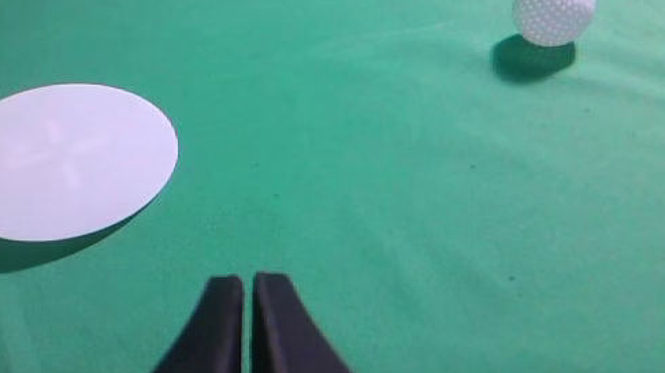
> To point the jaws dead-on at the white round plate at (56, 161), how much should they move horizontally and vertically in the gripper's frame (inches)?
3.7 inches to the left, 2.1 inches down
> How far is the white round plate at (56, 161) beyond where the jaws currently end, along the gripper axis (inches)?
8.3 inches
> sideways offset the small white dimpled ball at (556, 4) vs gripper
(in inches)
6.1 inches to the right
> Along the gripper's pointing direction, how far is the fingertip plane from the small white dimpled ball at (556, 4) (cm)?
24.3 centimeters
